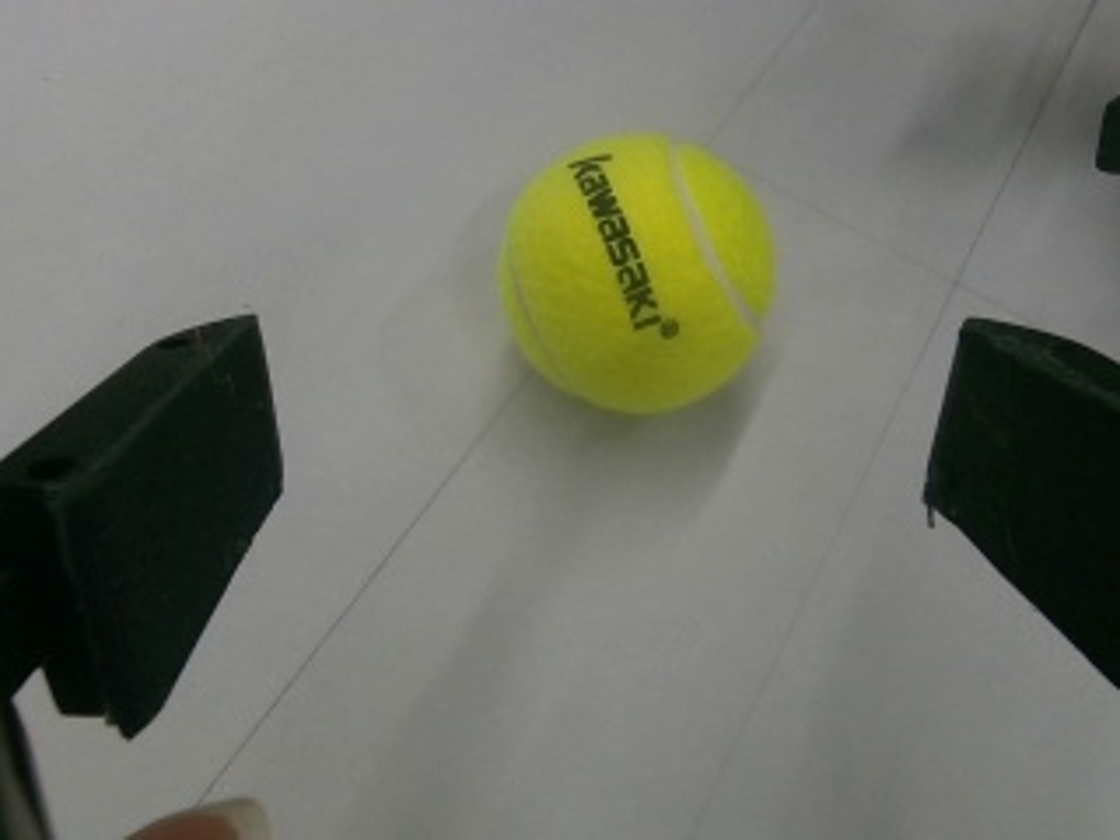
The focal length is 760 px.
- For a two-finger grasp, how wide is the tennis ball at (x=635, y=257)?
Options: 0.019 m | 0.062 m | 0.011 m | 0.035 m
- 0.062 m
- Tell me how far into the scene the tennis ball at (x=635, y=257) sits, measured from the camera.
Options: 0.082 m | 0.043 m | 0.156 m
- 0.156 m
